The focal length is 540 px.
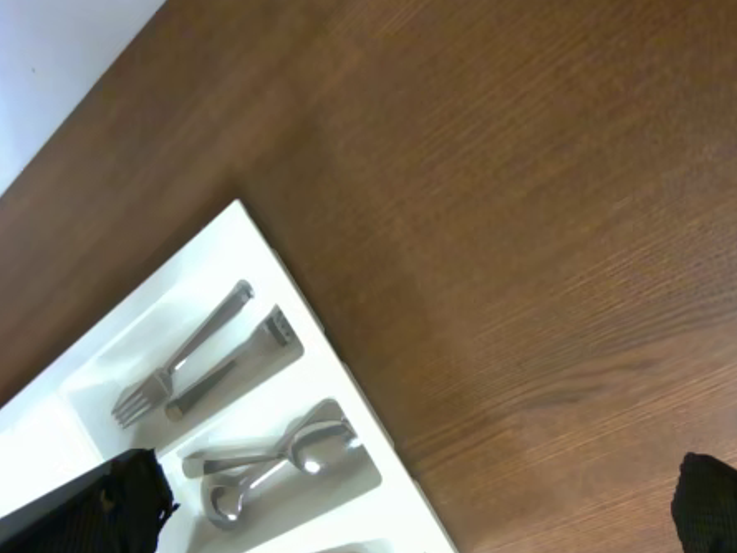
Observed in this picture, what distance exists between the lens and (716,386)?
1.003ft

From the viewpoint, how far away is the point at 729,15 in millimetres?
280

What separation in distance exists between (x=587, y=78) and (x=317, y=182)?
0.20 m

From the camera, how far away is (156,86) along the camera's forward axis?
457 mm

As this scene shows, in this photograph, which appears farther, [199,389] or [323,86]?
[199,389]

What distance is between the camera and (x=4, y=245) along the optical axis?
568 mm

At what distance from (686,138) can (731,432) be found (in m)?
0.18

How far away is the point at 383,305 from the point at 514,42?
0.20 metres

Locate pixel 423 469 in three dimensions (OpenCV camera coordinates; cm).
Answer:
(4.2, 14.5, 40.0)

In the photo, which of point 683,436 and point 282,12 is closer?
point 683,436

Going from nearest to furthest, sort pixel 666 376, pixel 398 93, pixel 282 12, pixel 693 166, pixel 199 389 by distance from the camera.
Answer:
pixel 693 166, pixel 666 376, pixel 398 93, pixel 282 12, pixel 199 389

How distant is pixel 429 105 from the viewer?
0.36m

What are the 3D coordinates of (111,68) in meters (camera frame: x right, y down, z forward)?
(-0.216, -0.176, 0.475)

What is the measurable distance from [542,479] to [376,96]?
0.29m

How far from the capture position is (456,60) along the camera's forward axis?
34.8cm

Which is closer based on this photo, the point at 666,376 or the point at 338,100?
the point at 666,376

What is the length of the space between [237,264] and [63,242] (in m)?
0.21

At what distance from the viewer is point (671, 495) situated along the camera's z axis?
325mm

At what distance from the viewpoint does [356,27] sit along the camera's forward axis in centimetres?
37.5

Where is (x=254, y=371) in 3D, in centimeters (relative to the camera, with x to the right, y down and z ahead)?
(-8.9, 7.6, 43.5)

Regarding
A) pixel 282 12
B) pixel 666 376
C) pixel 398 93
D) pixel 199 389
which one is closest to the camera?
pixel 666 376

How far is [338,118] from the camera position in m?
0.39

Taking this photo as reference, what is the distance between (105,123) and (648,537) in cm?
53.4
